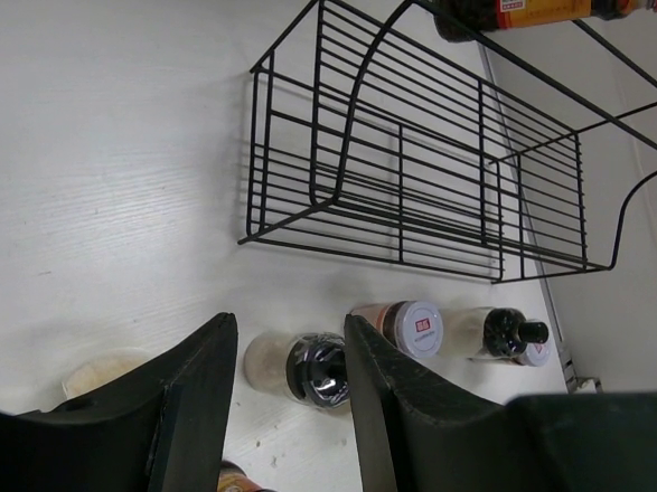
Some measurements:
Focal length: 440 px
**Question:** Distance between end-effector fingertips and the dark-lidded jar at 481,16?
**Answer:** about 25.6cm

